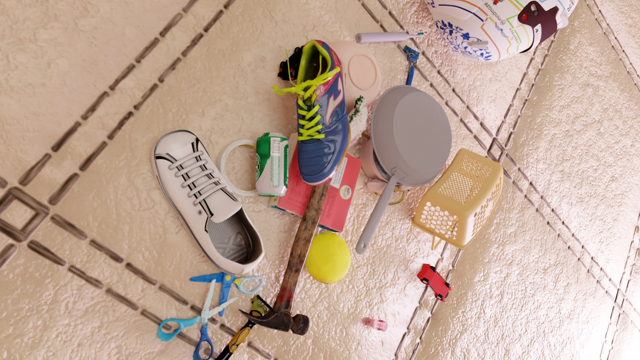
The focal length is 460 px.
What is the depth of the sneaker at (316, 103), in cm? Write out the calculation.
Edges: (300, 48), (338, 167)
Real size across the line of sight ≈ 20.5 cm
Apparent size = sqrt((338 - 300)^2 + (167 - 48)^2) = 125 px
Distance = focal length * real size / apparent size = 460 * 20.5 / 125 = 75.4 cm
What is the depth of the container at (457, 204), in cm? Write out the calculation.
Edges: (499, 163), (432, 248)
Real size across the line of sight ≈ 22.7 cm
Apparent size = sqrt((499 - 432)^2 + (248 - 163)^2) = 108 px
Distance = focal length * real size / apparent size = 460 * 22.7 / 108 = 96.7 cm
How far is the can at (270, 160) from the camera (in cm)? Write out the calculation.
Edges: (272, 132), (271, 196)
Real size across the line of sight ≈ 10.4 cm
Apparent size = sqrt((272 - 271)^2 + (196 - 132)^2) = 64 px
Distance = focal length * real size / apparent size = 460 * 10.4 / 64 = 74.8 cm
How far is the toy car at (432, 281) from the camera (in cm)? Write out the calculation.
Edges: (421, 267), (447, 295)
Real size across the line of sight ≈ 8.0 cm
Apparent size = sqrt((447 - 421)^2 + (295 - 267)^2) = 38 px
Distance = focal length * real size / apparent size = 460 * 8.0 / 38 = 96.8 cm
